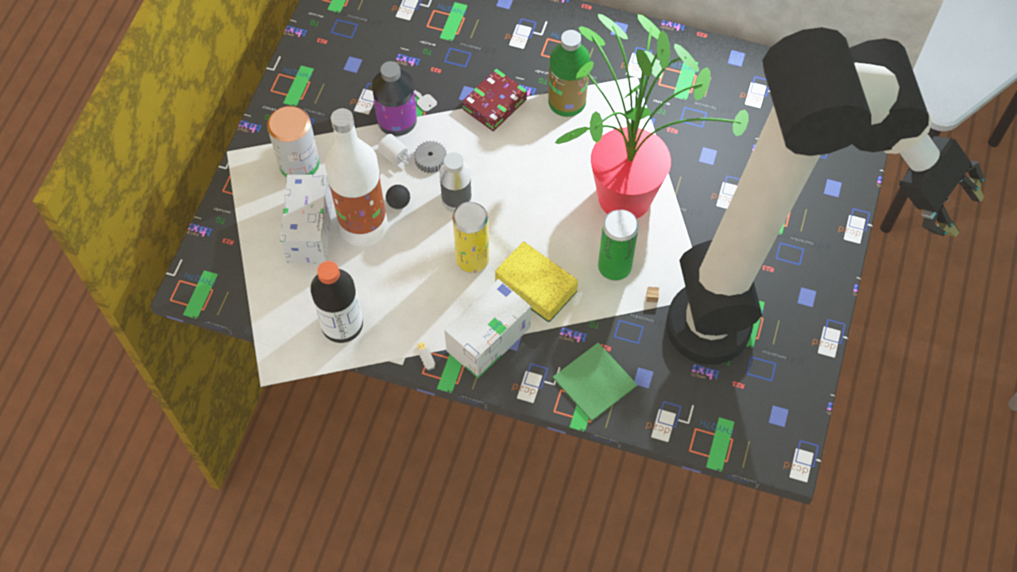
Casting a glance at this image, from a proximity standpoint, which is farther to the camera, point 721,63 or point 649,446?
point 721,63

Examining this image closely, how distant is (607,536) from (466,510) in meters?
0.303

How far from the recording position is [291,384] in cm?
297.9

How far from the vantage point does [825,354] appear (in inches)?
78.95

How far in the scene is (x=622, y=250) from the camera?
197.3 cm

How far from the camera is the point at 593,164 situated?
2031mm

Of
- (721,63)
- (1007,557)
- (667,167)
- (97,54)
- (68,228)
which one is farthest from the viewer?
(97,54)

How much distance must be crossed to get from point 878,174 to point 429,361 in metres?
0.788

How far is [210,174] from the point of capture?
2341 mm

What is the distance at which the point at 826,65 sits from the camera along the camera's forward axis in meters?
1.456

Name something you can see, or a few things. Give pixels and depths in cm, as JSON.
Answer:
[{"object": "can", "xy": [293, 141], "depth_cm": 204.6}]

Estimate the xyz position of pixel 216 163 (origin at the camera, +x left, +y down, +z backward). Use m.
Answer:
(0.515, -0.217, -2.352)

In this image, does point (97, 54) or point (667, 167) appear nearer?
point (667, 167)

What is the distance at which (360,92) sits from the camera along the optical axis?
222.9 centimetres

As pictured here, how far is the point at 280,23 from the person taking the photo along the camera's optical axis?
2469 millimetres

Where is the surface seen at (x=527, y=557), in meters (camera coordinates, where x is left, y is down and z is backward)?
(-0.041, 0.569, -2.797)

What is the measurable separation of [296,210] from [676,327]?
1.978 feet

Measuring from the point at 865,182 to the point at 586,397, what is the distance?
59.2cm
